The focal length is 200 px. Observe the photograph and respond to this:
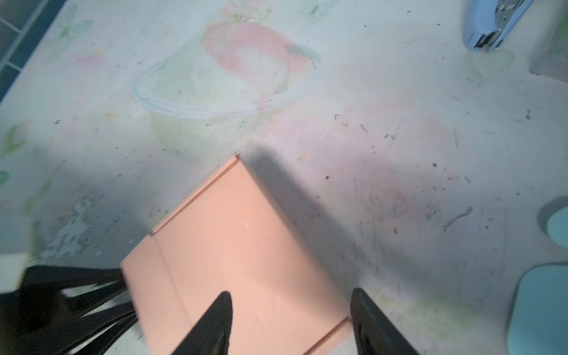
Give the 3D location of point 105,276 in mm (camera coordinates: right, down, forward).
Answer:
(-167, 77, 181)

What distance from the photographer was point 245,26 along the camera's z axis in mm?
276

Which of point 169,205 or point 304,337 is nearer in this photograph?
point 304,337

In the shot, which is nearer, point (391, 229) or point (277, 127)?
point (391, 229)

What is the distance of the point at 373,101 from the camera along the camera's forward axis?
209 millimetres

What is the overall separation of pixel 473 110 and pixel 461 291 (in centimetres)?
15.0

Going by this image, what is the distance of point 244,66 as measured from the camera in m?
0.26

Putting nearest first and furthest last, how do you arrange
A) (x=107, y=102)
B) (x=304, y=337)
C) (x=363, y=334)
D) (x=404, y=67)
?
(x=363, y=334) → (x=304, y=337) → (x=404, y=67) → (x=107, y=102)

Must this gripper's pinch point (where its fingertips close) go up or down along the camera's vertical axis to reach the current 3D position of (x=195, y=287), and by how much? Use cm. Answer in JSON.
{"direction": "down", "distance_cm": 2.6}

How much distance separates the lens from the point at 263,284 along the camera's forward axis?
148 millimetres

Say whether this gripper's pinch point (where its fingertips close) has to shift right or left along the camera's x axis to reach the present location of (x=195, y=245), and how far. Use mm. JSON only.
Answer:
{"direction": "left", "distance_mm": 77}

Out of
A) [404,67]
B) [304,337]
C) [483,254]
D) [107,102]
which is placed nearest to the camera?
[304,337]

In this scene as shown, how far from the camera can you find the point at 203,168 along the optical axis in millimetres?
237

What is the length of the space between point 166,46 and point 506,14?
0.40 meters

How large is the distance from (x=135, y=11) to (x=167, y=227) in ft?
1.27

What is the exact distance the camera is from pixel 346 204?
191 mm

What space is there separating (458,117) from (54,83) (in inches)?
23.54

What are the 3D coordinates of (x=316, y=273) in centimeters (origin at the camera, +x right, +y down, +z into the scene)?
(2.0, 5.9, 14.4)

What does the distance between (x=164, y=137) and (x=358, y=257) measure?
268 millimetres

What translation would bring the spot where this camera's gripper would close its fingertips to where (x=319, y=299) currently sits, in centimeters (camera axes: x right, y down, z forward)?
(2.2, 2.3, 4.4)

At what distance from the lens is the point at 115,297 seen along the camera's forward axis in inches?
7.73

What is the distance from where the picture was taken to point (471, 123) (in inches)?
7.19

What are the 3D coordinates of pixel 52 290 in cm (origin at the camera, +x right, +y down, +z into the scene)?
(-18.5, 7.6, 15.6)

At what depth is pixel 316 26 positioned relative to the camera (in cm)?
24.9

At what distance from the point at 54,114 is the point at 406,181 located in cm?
52.2

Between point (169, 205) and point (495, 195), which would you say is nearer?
point (495, 195)

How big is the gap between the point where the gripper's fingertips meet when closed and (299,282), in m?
0.05
